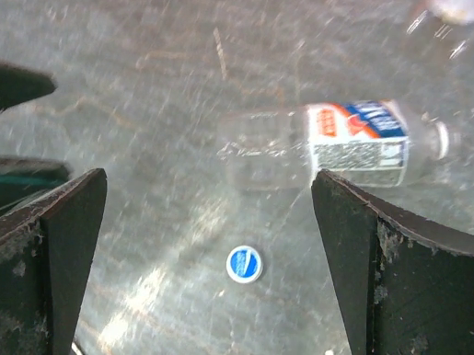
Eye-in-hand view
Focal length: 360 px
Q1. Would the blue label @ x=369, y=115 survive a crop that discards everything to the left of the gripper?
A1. yes

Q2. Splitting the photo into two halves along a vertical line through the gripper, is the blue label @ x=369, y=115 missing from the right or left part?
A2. left

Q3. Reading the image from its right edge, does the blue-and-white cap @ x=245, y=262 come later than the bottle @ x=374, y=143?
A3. yes

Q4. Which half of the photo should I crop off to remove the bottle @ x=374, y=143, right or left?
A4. right

